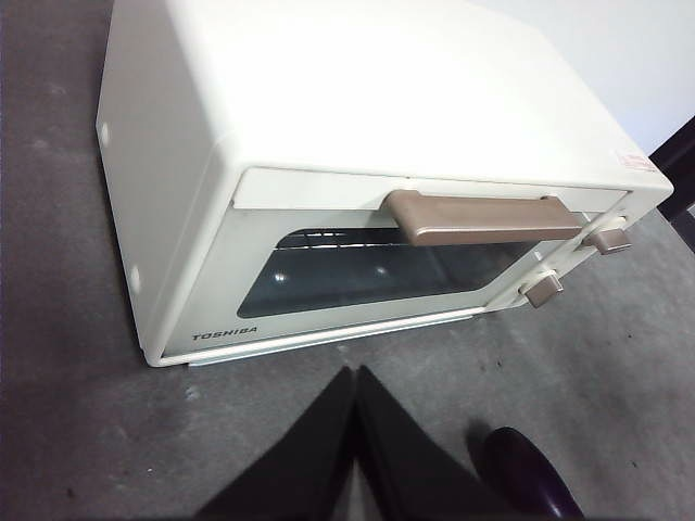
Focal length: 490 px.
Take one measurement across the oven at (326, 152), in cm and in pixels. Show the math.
Actual span ≈ 38.8 cm
Edges: (108, 191), (602, 105)
Span in the image = √((602 − 108)² + (191 − 105)²) = 501 px
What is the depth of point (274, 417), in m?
0.34
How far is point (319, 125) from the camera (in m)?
0.21
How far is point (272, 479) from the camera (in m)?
0.07
